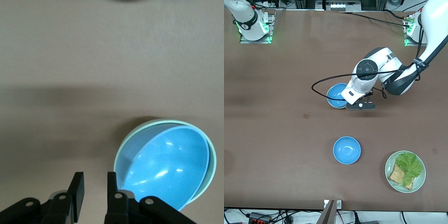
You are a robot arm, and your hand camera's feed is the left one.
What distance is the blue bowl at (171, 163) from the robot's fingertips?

Approximately 14.6 centimeters.

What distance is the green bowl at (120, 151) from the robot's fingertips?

Approximately 7.2 centimeters.

